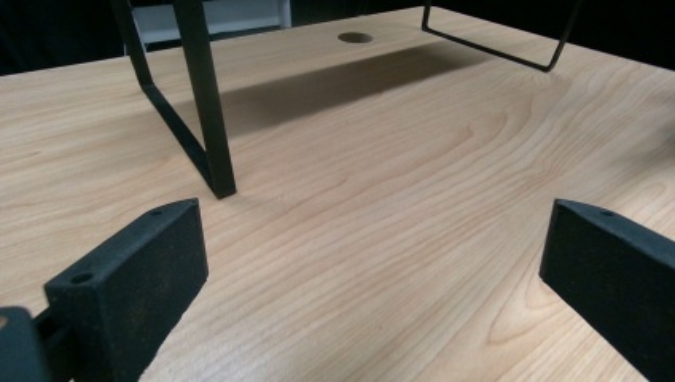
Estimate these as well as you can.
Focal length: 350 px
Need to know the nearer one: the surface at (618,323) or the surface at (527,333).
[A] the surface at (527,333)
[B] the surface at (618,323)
B
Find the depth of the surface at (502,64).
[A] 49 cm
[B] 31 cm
A
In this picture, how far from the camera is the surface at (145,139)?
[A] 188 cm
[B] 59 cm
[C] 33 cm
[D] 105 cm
C
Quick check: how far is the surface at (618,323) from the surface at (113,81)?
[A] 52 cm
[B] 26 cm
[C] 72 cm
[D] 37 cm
A
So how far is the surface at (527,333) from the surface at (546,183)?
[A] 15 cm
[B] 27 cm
A
